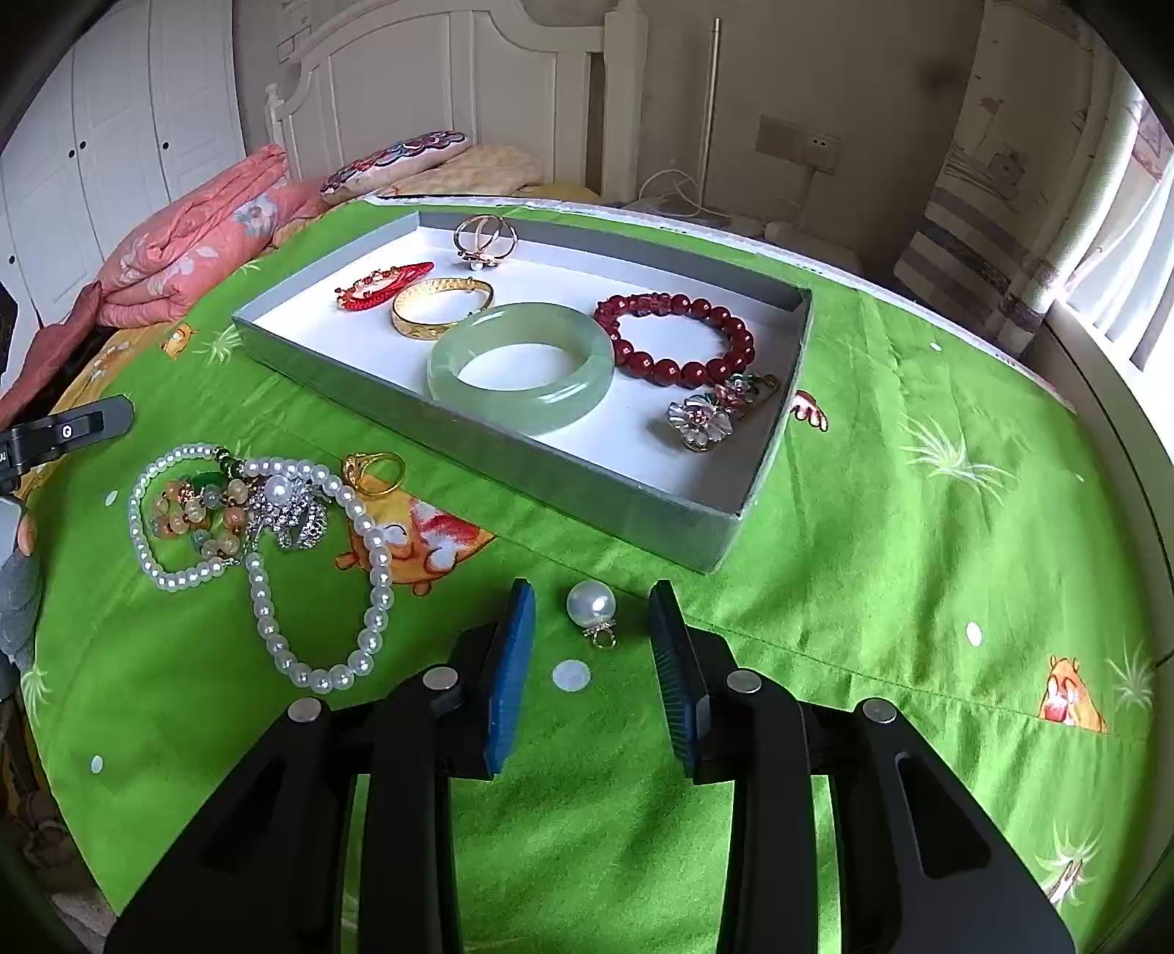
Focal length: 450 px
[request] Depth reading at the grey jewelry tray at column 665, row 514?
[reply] approximately 12.3 centimetres
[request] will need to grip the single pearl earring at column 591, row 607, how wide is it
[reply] approximately 1.4 centimetres
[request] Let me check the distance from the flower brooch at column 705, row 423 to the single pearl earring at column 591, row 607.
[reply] approximately 8.0 centimetres
